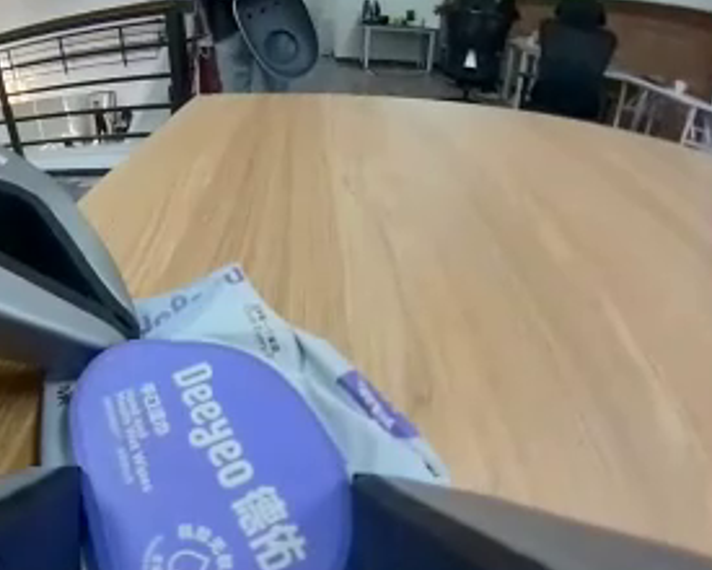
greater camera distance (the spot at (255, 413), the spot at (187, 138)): the spot at (187, 138)
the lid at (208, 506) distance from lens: 8 centimetres
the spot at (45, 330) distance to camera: 10 centimetres
